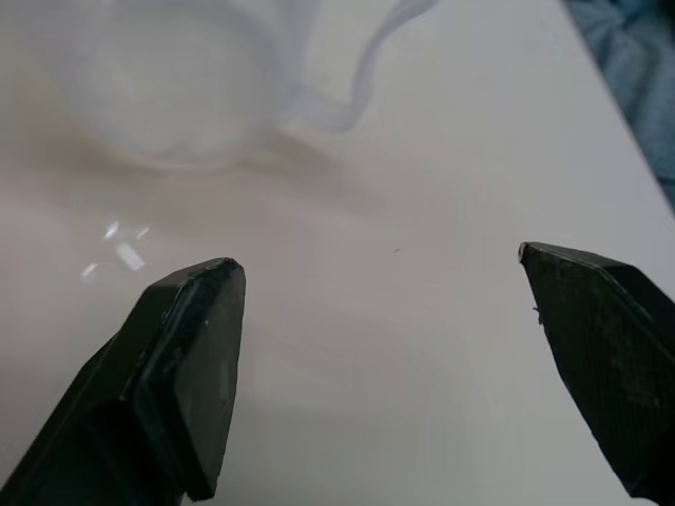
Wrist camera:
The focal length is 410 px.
please estimate depth for point (643, 316)
Use inches.

2.5 in

What's the 3D distance point (564, 270) to point (182, 273)? Use inches.

3.0 in

Give me the depth of point (178, 479). Use inches.

2.5 in

camera to point (182, 273) distance pls
Use inches.

3.1 in

